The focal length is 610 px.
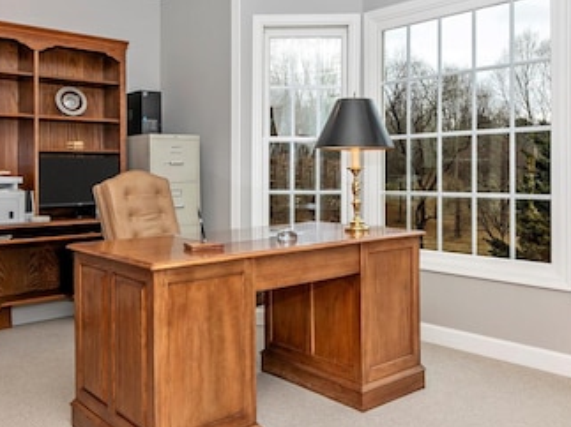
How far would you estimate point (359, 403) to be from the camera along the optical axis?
2.94 meters

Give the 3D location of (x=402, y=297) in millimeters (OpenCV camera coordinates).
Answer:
(593, 422, 3135)

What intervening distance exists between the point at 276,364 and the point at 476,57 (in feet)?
7.52

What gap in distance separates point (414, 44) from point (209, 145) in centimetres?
176

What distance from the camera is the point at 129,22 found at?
5.09 m

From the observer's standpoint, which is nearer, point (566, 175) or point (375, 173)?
point (566, 175)

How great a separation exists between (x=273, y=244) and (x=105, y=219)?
101 cm

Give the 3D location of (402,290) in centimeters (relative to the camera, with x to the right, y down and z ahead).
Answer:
(59, 39, 313)

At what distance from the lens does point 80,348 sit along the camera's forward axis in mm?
2731

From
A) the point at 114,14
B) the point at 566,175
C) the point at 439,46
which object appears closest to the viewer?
the point at 566,175

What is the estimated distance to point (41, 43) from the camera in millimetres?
4237

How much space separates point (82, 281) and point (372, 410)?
4.82ft

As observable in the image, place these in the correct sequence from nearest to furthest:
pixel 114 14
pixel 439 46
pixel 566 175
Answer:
pixel 566 175 → pixel 439 46 → pixel 114 14

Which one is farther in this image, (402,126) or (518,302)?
(402,126)

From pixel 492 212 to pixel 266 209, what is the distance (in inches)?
65.1

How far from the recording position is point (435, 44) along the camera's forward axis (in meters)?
4.11

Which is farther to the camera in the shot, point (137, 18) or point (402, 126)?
point (137, 18)

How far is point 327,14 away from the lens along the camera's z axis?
453cm

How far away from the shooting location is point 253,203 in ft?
15.2

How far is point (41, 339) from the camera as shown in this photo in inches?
167

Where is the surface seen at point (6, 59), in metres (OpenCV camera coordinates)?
(-2.07, -1.15, 4.46)

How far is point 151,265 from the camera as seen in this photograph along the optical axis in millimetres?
2136

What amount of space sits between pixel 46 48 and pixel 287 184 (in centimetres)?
199
